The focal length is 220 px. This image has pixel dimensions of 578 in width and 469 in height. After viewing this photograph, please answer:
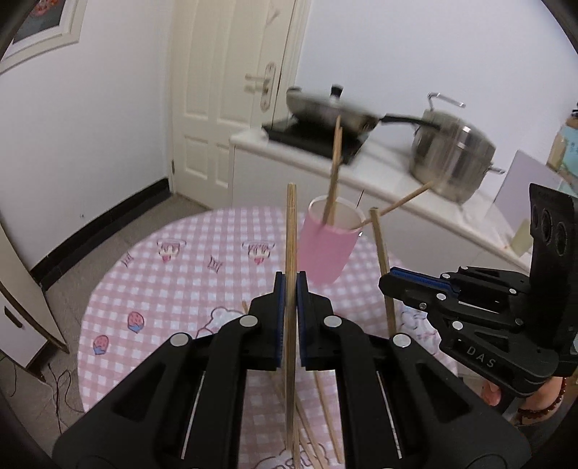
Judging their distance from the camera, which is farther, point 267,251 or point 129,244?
point 129,244

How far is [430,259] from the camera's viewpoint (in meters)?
0.513

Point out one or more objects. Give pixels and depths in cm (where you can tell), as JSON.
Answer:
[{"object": "white counter", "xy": [397, 180], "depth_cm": 57.8}, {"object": "lidded pan", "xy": [325, 108], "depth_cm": 54.9}, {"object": "upright wooden chopstick", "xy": [290, 224]}, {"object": "steel pot", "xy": [451, 158], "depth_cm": 49.4}, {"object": "pink cup", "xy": [327, 248], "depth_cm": 28.9}, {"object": "white door", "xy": [231, 90], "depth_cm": 102.7}]

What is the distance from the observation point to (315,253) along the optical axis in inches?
11.90

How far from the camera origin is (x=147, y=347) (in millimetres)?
199

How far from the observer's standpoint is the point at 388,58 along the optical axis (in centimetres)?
66.2

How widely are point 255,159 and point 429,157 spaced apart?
0.506m

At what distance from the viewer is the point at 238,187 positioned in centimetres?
67.5

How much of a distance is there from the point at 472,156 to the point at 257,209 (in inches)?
23.58

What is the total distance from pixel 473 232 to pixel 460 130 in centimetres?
27.8

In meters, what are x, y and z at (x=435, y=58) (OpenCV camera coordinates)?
(0.581, -0.658, 0.569)

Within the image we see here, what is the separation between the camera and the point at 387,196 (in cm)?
49.8

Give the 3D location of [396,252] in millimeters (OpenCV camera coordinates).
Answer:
(284, 80, 553)

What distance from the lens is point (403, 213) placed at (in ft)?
1.630

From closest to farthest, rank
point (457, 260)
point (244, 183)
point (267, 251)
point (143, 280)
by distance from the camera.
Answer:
point (143, 280), point (267, 251), point (457, 260), point (244, 183)

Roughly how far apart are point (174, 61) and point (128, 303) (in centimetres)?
152.3

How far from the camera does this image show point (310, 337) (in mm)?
73

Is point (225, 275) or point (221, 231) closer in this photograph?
point (225, 275)
